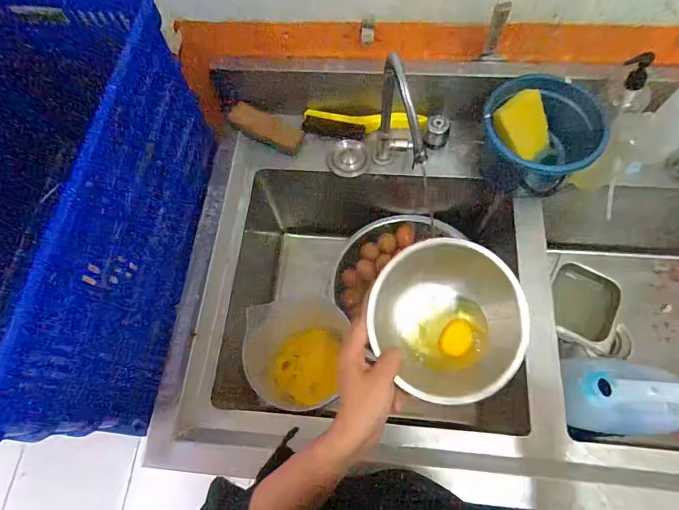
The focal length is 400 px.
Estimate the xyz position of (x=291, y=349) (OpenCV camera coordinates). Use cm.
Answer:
(-11.1, 21.8, 92.8)

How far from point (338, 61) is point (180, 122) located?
1.007ft

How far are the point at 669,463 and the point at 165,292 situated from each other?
0.762m

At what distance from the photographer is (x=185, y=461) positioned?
0.630 meters

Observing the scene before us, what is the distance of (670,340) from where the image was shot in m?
0.951

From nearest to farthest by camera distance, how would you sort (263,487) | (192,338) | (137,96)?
(263,487) < (137,96) < (192,338)

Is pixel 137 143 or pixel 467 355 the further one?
pixel 137 143

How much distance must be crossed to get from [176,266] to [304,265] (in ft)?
1.314

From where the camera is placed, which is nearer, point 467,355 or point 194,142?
point 467,355

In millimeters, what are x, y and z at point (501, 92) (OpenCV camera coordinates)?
(274, -274, 677)

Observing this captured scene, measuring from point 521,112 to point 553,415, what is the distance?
49.6 centimetres

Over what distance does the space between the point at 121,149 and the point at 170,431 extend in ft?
1.390

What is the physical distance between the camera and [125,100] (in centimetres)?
53.9

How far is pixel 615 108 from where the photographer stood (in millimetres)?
685

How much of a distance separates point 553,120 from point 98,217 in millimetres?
738

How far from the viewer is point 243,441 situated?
682 millimetres

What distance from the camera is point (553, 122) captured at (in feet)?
2.340

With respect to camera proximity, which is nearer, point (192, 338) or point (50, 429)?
point (50, 429)

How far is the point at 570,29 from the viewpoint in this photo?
68.6 cm

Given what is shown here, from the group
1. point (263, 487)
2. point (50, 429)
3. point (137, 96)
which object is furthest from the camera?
point (137, 96)

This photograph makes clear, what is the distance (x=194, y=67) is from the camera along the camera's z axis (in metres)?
0.732

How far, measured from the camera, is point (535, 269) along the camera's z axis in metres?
0.692

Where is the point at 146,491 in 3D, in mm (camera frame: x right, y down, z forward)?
(-702, 860, 1460)
